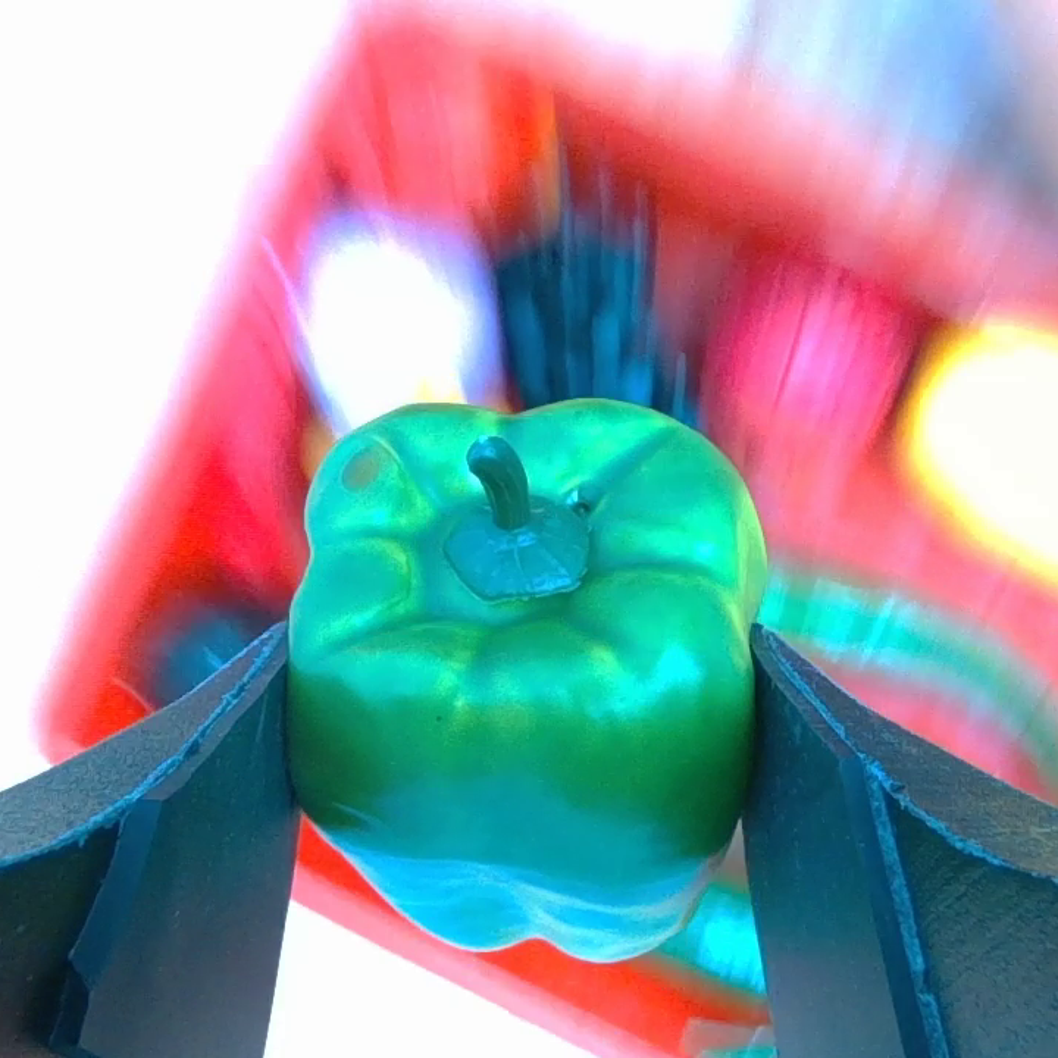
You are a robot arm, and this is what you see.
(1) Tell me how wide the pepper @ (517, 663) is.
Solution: 0.059 m
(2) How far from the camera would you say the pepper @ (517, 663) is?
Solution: 0.114 m
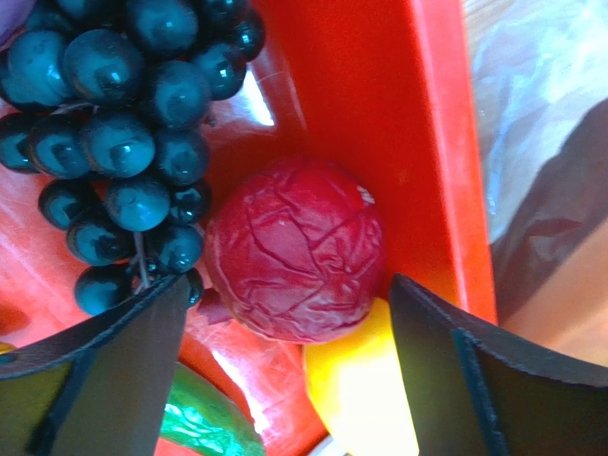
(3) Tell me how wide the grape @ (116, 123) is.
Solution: 0.017 m
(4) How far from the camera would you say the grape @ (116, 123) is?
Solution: 0.104 m
